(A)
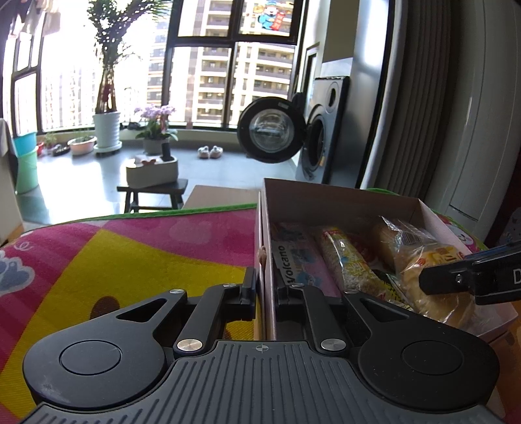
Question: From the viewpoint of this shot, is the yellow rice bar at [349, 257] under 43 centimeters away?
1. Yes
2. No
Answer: 1.

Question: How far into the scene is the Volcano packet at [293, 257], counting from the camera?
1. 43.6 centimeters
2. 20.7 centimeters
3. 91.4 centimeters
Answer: 2.

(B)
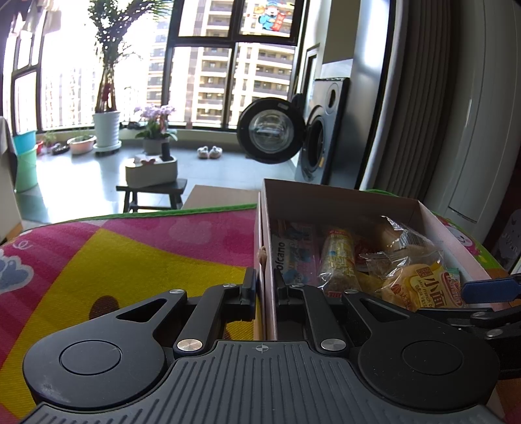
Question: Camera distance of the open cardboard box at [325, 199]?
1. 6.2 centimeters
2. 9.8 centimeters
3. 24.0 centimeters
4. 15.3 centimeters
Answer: 3.

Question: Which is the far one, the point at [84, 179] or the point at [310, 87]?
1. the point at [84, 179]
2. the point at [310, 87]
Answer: 2.

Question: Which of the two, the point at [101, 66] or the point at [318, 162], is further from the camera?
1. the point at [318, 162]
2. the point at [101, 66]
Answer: 2.

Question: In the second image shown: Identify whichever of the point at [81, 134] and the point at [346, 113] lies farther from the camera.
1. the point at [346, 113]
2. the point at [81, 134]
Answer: 2.

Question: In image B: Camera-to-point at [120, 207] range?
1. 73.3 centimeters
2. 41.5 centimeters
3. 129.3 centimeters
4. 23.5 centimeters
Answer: 3.

